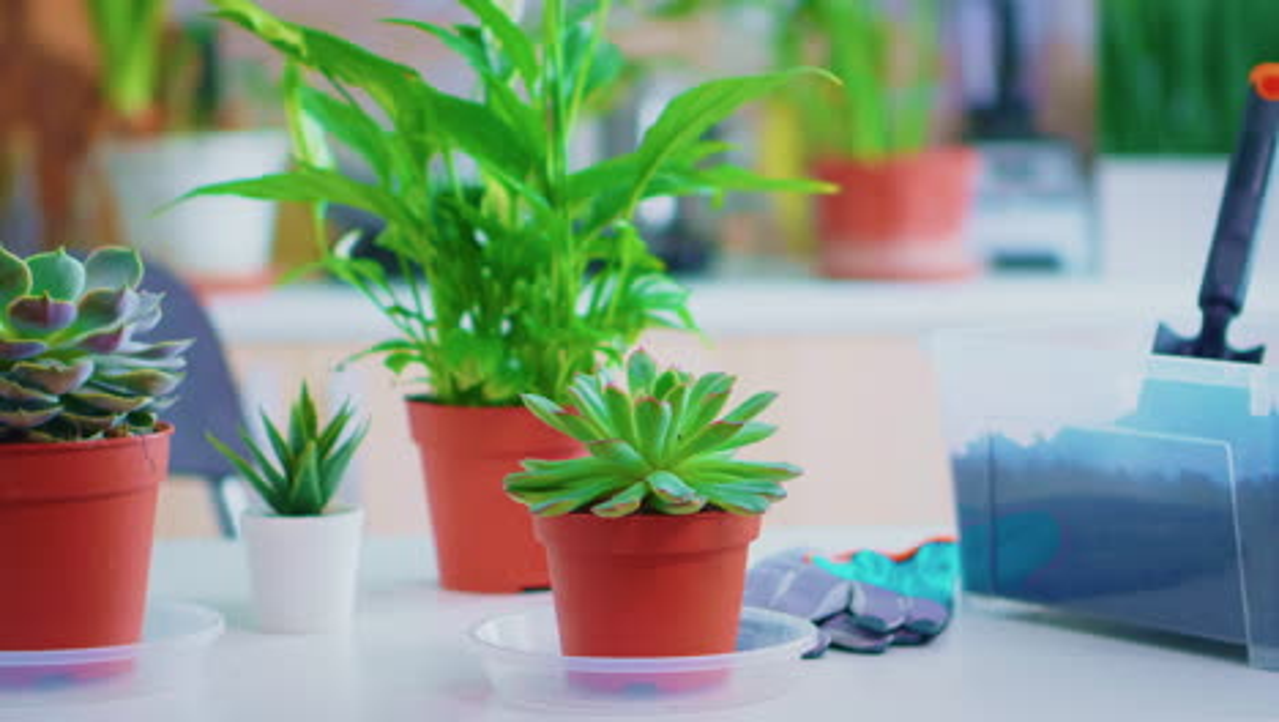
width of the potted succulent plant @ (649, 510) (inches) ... 5.6
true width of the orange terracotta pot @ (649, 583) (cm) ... 9.6
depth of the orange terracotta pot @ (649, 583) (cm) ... 154.3
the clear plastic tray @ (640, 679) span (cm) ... 15.9
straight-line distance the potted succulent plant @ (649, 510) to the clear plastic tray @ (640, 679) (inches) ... 3.3
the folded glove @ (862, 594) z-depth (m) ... 1.709
